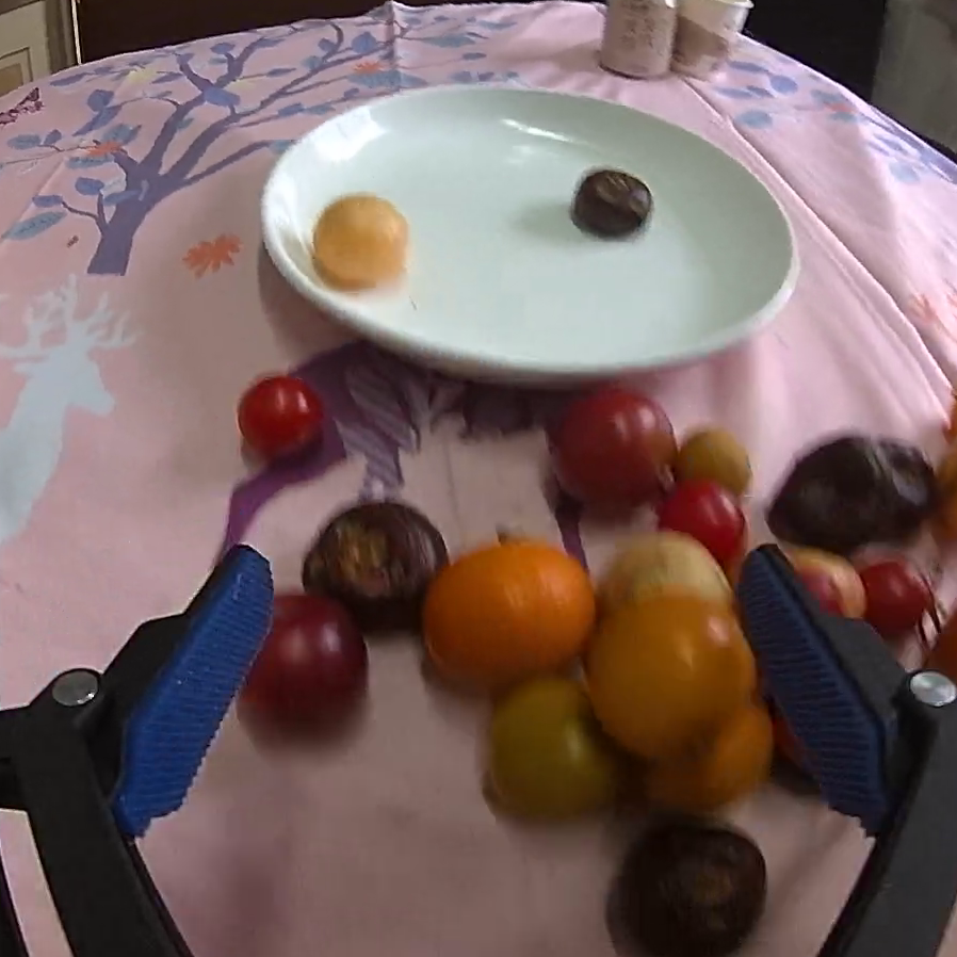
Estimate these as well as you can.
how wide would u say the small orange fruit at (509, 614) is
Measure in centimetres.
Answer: 4.4 centimetres
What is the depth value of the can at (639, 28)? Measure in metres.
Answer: 0.501 metres
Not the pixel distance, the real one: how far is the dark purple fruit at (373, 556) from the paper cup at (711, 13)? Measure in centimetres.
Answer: 54.1 centimetres
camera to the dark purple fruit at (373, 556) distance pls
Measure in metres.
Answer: 0.179 metres
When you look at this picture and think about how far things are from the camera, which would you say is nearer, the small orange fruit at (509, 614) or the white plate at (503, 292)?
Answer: the small orange fruit
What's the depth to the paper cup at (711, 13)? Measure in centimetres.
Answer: 49.7 centimetres
